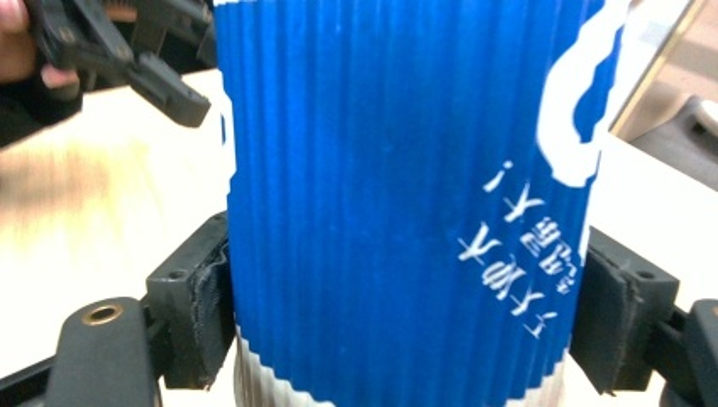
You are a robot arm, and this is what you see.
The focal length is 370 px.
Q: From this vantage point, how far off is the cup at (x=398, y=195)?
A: I'd say 46mm.
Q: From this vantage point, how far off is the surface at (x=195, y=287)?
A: I'd say 64mm.
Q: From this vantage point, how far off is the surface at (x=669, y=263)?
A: I'd say 301mm.
